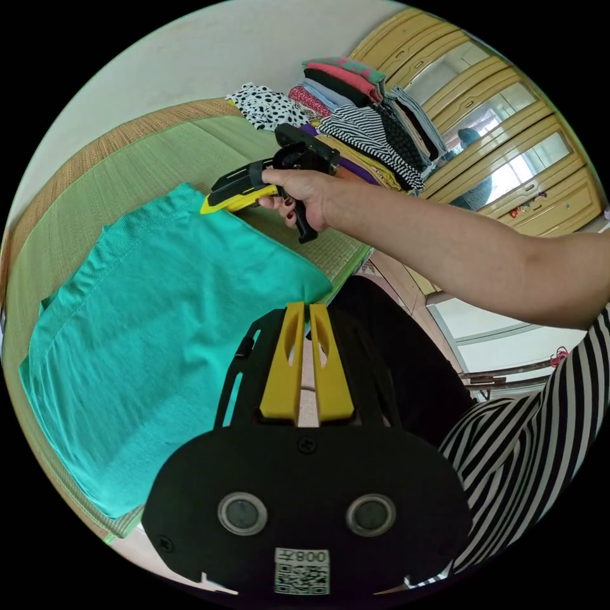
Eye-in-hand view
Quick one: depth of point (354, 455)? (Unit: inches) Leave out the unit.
1.7
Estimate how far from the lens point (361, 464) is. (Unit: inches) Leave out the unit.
1.6
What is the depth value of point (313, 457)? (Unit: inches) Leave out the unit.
1.7
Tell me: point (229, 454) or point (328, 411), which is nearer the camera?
point (229, 454)
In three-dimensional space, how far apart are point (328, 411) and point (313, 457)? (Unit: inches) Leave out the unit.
0.8
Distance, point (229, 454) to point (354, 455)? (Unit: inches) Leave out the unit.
1.6
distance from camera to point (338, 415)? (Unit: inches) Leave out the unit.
2.4
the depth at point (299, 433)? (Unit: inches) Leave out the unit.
2.0
